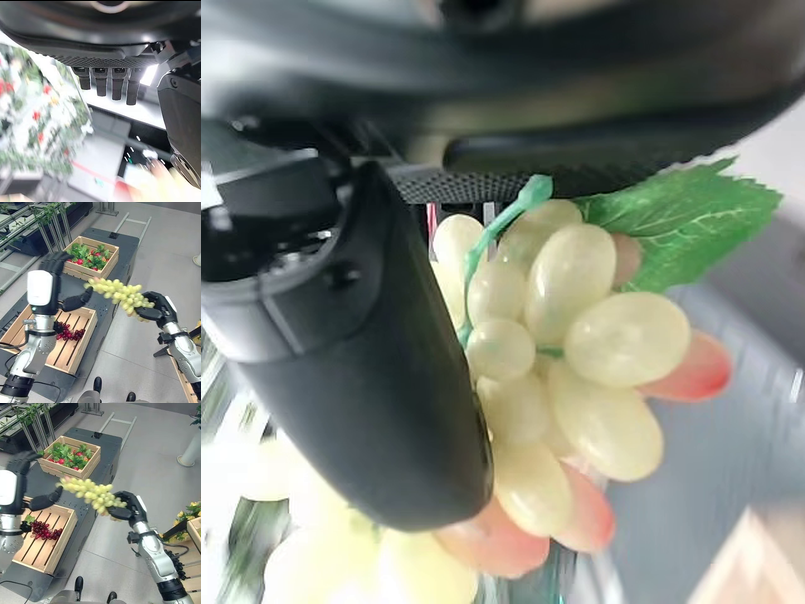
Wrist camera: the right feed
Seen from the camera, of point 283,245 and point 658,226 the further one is point 658,226.
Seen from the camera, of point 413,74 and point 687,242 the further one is point 687,242.
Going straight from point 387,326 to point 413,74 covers four centimetres.
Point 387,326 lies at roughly six centimetres from the camera.
